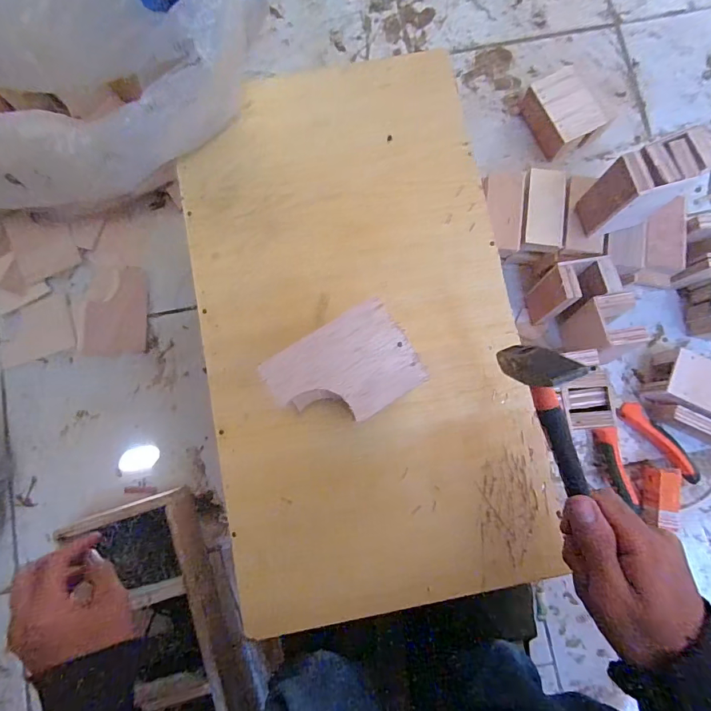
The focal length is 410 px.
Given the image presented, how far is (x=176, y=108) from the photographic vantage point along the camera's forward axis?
0.35m

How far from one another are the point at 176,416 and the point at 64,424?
13.6cm

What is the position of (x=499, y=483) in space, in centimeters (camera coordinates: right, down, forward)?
(13.3, 11.8, 37.4)

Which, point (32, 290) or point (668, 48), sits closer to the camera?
point (32, 290)

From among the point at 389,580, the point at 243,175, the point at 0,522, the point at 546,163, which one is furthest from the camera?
the point at 546,163

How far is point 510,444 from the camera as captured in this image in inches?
15.00

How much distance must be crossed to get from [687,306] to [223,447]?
0.58 meters

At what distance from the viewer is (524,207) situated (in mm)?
471

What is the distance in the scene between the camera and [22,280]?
1.693ft

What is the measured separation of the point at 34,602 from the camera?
1.026 feet

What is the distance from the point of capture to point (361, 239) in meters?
0.41

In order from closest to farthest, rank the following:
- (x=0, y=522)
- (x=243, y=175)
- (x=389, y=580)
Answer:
(x=389, y=580) < (x=243, y=175) < (x=0, y=522)

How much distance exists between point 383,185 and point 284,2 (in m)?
0.40

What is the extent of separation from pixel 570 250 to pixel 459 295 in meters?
0.18

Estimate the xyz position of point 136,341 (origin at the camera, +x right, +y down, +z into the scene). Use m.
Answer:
(-0.277, -0.018, 0.515)

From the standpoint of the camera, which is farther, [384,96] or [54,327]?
[54,327]

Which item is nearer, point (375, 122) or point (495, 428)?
point (495, 428)

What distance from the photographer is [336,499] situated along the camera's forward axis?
1.207ft

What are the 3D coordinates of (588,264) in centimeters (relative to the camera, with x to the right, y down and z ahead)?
(25.9, -10.1, 45.1)

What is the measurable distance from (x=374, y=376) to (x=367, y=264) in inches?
6.10

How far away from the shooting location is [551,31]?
23.00 inches

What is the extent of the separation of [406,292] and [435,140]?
0.16 metres

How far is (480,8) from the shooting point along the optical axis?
1.920 ft
